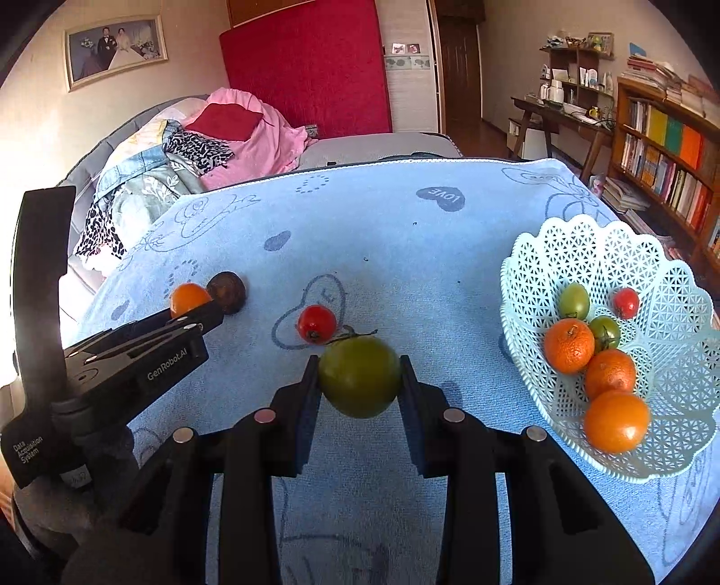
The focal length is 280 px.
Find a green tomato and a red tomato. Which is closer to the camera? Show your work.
Green tomato: pixel (358, 376), depth ≈ 9.8 cm
Red tomato: pixel (316, 322), depth ≈ 19.5 cm
Comparison: 9.8 < 19.5
Closer: green tomato
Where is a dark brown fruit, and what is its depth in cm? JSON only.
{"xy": [227, 292], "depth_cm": 23.3}
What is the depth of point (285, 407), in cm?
8.2
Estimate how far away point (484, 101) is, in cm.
370.4
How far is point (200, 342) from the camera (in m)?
0.120
